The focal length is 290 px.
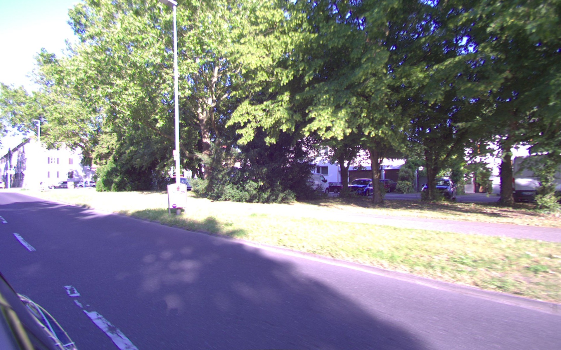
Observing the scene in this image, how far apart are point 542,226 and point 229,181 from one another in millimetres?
16186

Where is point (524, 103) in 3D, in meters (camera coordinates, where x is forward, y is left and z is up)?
(9.83, -8.36, 2.33)

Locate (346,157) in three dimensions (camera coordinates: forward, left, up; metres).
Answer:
(19.19, -4.67, 1.06)

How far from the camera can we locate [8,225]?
380 inches

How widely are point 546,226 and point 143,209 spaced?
1485 centimetres

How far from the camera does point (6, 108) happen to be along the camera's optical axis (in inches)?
1398

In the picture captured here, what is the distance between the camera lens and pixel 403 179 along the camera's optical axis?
31.4 meters

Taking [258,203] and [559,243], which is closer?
[559,243]

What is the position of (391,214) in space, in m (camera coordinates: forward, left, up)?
(11.30, -4.48, -1.54)

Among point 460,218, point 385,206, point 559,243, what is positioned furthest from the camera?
point 385,206

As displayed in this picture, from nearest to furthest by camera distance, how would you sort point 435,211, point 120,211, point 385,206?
1. point 435,211
2. point 120,211
3. point 385,206

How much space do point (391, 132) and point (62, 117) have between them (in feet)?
113

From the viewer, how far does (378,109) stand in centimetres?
1184

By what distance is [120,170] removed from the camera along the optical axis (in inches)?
1340

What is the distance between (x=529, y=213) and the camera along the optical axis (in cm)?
1163

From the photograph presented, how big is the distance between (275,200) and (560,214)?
12565 millimetres

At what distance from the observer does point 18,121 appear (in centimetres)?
3597

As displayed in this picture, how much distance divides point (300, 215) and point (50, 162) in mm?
68424

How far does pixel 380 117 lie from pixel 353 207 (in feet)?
15.9

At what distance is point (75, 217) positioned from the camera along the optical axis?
12.3 metres

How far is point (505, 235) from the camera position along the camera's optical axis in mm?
6710

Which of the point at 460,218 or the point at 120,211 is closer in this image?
the point at 460,218

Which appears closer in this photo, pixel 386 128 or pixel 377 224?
pixel 377 224
